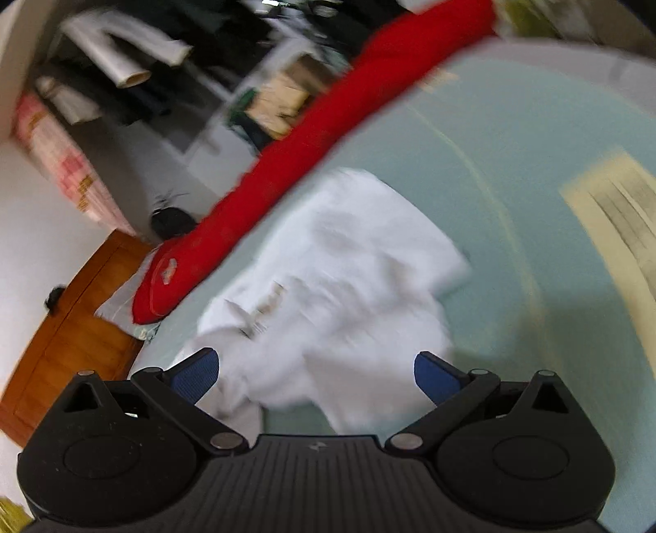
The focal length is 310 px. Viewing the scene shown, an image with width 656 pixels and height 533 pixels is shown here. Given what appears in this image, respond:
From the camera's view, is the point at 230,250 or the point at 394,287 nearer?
the point at 394,287

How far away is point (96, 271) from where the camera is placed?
1.436 metres

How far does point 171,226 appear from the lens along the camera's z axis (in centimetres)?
195.8

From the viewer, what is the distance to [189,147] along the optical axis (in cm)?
245.7

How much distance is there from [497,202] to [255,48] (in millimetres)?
2541

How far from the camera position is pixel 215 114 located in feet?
7.346

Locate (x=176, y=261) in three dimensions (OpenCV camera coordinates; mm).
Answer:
(-563, -86, 1118)

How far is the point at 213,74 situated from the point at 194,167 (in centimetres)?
91.2

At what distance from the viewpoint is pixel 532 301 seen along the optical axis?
0.488ft

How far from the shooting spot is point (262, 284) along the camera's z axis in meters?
0.430

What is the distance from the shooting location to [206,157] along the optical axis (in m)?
2.501

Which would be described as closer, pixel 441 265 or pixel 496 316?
pixel 496 316

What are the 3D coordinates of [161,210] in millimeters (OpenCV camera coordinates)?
(-1166, -545, 2016)

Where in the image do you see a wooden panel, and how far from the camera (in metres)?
(70,328), 1.159 metres

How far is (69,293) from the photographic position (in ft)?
4.088

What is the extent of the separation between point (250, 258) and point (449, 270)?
529 millimetres

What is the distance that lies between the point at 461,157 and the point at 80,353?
165.1 centimetres

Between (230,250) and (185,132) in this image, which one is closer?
(230,250)

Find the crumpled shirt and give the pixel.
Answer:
(340, 287)
